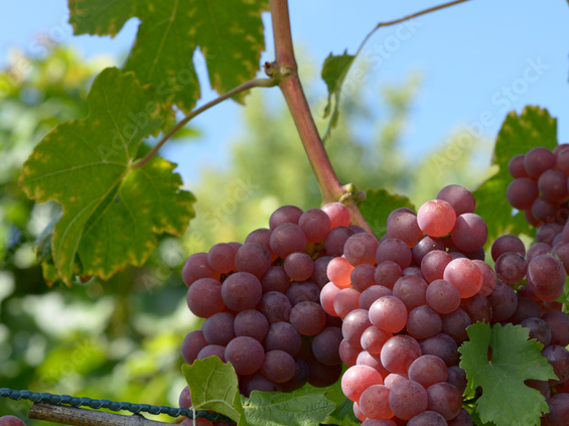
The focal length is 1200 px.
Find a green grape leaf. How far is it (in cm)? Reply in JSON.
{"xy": [108, 182], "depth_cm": 62.7}
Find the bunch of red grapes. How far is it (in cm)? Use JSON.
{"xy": [423, 345], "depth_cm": 47.9}
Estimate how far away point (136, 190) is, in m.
0.637
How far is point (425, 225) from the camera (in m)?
0.493
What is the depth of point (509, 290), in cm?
49.8
